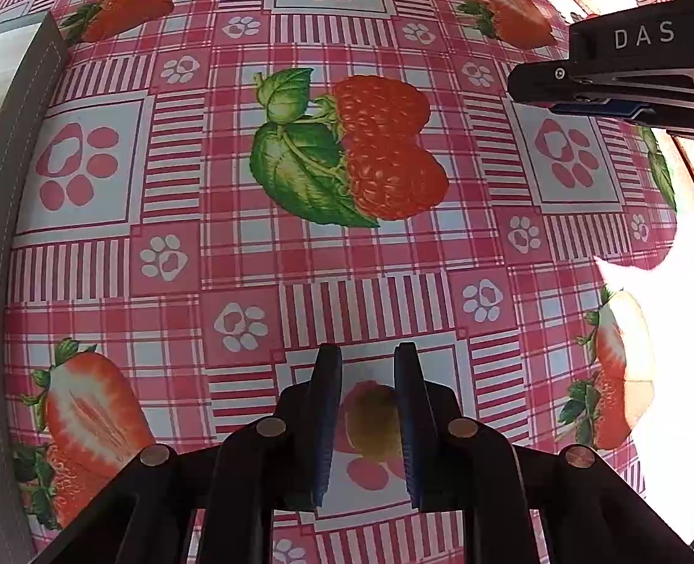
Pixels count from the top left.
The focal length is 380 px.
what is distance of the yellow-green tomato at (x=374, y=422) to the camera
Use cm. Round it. 14 centimetres
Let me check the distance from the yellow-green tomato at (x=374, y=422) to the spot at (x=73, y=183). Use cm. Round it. 16 centimetres
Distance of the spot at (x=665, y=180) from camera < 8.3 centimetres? No
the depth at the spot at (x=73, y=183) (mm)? 131 millimetres
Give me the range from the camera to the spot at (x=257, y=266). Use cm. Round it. 14 centimetres
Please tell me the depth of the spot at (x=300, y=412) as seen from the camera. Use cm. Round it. 9 centimetres
